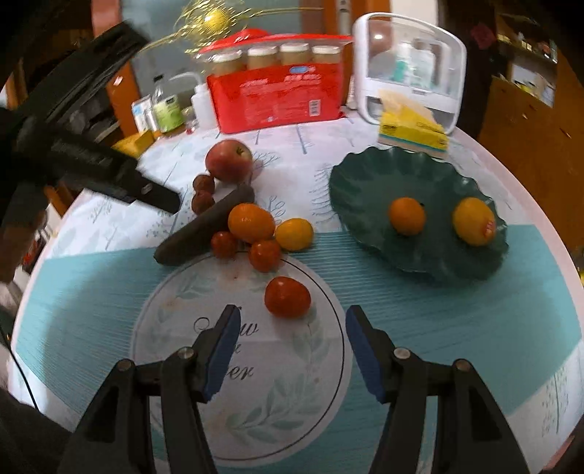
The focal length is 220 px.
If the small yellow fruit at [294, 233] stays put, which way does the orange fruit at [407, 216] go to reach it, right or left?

left

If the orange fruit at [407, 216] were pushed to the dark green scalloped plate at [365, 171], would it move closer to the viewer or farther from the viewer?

farther

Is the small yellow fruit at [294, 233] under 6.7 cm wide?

yes

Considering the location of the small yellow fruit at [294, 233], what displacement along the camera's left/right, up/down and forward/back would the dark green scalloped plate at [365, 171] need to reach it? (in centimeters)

9.8 cm to the left, 9.3 cm down, 8.0 cm back

